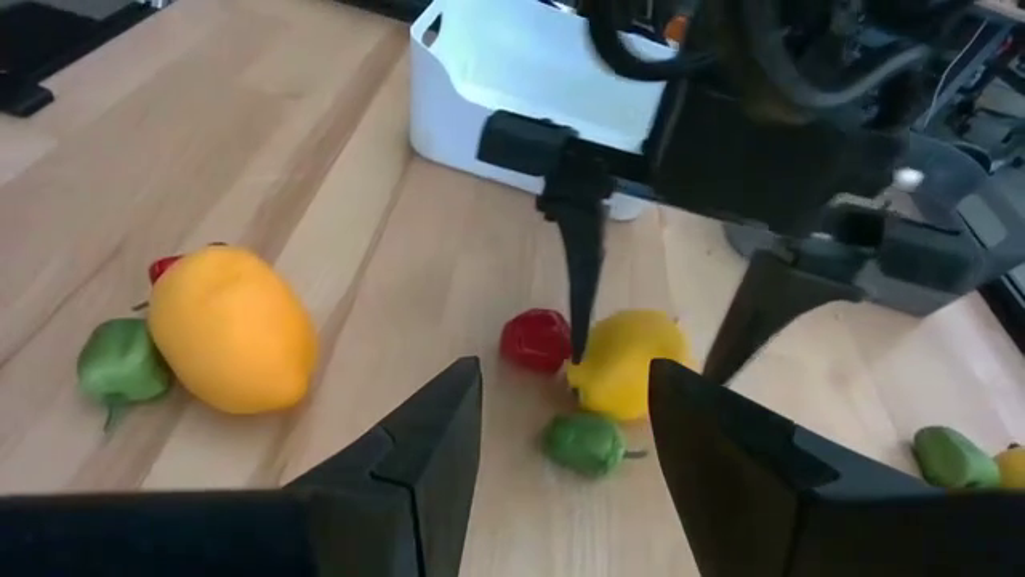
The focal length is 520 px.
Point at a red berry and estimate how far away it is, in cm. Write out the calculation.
Pixel: (535, 347)
Opposite edges: (535, 310), (535, 371)
Apparent size = 371 - 310 = 61 px
Actual size: about 3.1 cm
Depth = focal length * actual size / apparent size = 520 * 3.1 / 61 = 26.4 cm
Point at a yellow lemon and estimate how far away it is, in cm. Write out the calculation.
Pixel: (233, 334)
Opposite edges: (183, 256), (284, 407)
Apparent size = sqrt((284 - 183)^2 + (407 - 256)^2) = 182 px
Actual size: about 7.2 cm
Depth = focal length * actual size / apparent size = 520 * 7.2 / 182 = 20.6 cm
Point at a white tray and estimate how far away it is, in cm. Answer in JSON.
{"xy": [506, 58], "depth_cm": 42.7}
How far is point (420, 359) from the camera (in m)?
0.263
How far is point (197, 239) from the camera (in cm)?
27.5
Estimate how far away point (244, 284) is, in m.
0.200
